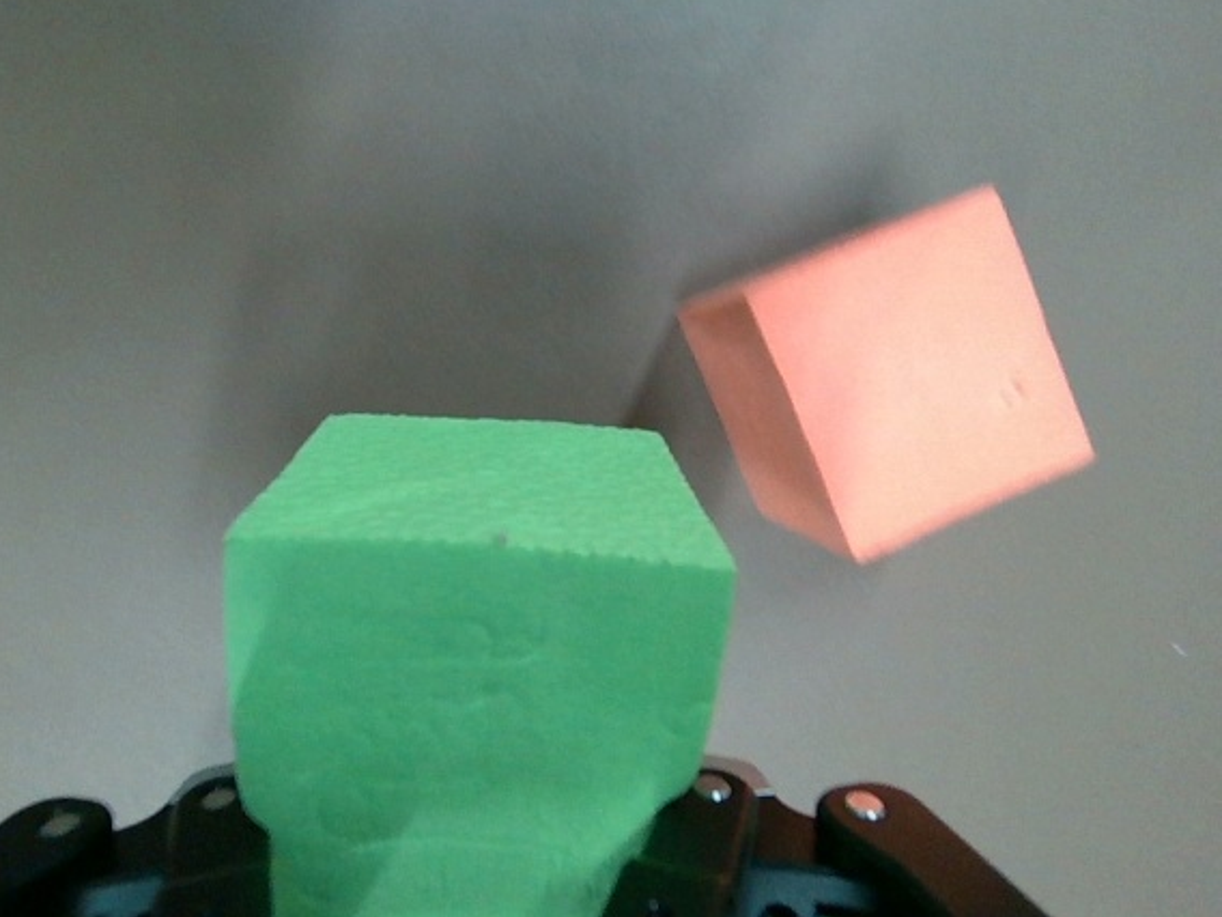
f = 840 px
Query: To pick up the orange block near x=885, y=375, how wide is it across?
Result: Close to 3.0 inches.
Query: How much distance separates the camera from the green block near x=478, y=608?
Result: I'd say 3.7 inches.
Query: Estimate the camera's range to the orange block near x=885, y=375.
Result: Around 6.9 inches.
